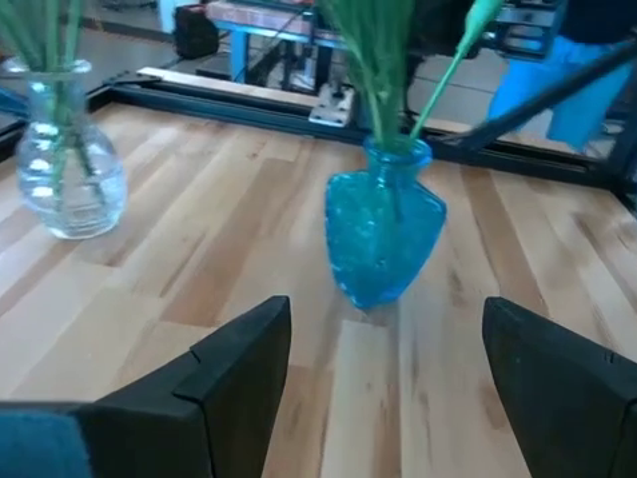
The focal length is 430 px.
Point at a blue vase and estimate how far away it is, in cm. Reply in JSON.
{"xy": [383, 211], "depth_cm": 29.2}
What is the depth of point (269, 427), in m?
0.09
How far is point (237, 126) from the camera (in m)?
0.60
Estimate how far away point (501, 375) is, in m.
0.10
